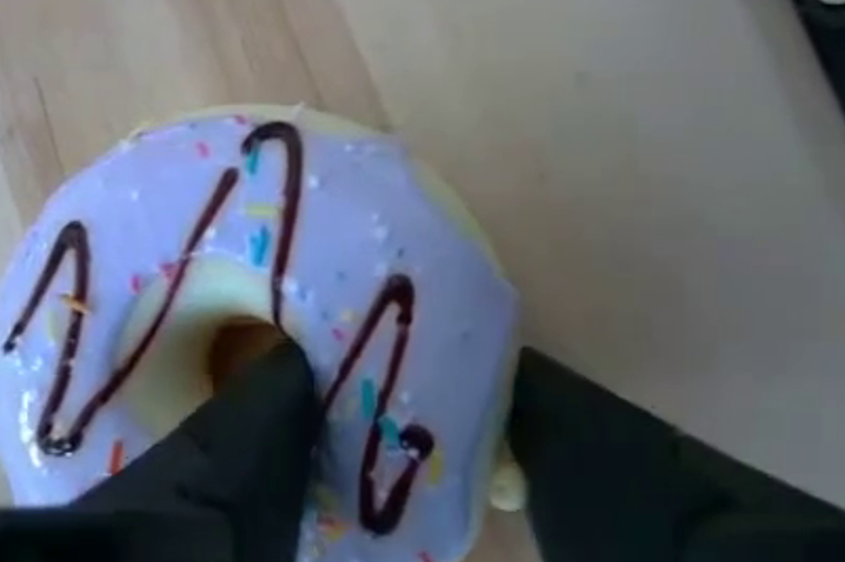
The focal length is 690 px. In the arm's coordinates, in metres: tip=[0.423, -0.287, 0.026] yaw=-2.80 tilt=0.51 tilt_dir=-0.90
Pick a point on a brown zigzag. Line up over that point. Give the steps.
Brown zigzag: at (287, 207)
Spot straight below the gripper: (416, 374)
Gap right in the picture ≈ -0.016 m
Gap up in the picture ≈ 0.024 m
Picture right, in the arm's axes = (cos(yaw), sin(yaw)) = (cos(-2.80), sin(-2.80)) = (-0.942, -0.335)
Picture up, in the arm's axes = (-sin(yaw), cos(yaw)) = (0.335, -0.942)
Move = gap right * picture right + gap up * picture up = -0.016 * (-0.942, -0.335) + 0.024 * (0.335, -0.942) = (0.023, -0.017) m
New position = tip + move = (0.423, -0.287) + (0.023, -0.017) = (0.446, -0.304) m
Length of the move = sqrt(0.023^2 + (-0.017)^2) = 0.029 m
Lined up to begin with (within 0.02 m)? 0.029 >= 0.02, so no
